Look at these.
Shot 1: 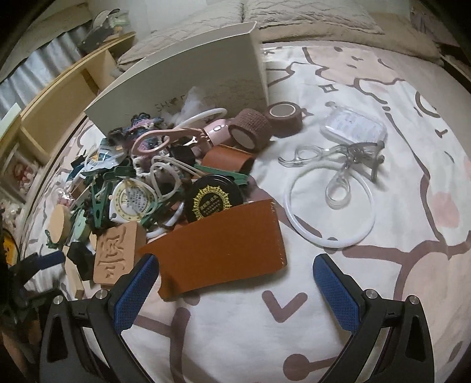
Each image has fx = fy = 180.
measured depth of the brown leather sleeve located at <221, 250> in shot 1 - 107 millimeters
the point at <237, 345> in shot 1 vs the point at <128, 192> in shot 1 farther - the point at <128, 192> in shot 1
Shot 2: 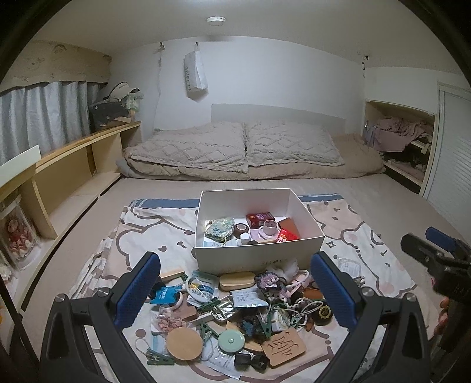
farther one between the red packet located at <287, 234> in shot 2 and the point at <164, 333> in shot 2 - the red packet located at <287, 234> in shot 2
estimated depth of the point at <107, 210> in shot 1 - 158 millimeters
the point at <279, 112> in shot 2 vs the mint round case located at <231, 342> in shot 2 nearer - the mint round case located at <231, 342> in shot 2
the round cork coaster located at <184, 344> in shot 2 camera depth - 234 millimeters
